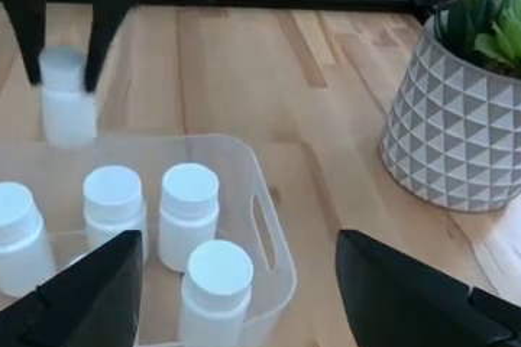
Is the cap at (x=7, y=220) to the gripper's left or to its right? Left
In the wrist view, how should the gripper be shifted to sit in line with the small white pill bottle at (x=219, y=271) in inches? Left by 0.1 inches; down by 3.2 inches
Project the fingertip-to-cap at (x=7, y=220) vector onto the approach axis: how long is it in inches? 5.8 inches
